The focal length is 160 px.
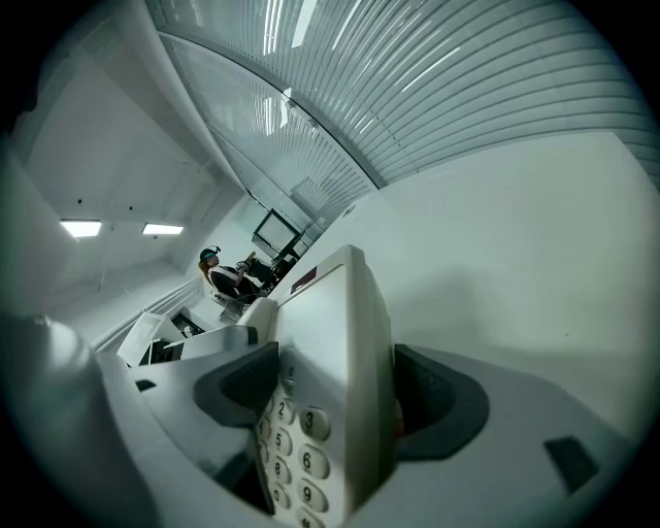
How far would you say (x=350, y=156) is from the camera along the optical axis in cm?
46.7

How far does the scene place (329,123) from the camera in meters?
0.41

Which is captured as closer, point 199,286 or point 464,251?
point 464,251

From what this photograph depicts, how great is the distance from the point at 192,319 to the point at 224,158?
3662mm

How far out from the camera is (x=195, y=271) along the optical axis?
367.6 cm

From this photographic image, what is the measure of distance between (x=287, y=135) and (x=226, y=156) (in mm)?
2032

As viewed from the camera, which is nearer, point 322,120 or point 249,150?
point 322,120

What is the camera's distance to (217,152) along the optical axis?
70.68 inches

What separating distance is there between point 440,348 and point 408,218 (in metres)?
0.22

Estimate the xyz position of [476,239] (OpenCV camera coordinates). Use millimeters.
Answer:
(147, -26, 124)

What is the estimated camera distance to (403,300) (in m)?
0.15

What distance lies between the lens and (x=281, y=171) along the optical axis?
1.04 metres

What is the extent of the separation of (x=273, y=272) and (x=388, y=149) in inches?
103.55

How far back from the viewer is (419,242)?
19.3 cm

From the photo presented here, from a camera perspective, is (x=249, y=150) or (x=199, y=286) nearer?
(x=249, y=150)

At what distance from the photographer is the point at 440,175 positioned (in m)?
0.25

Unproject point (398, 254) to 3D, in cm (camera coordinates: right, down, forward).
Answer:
(9.3, -1.5, 21.1)
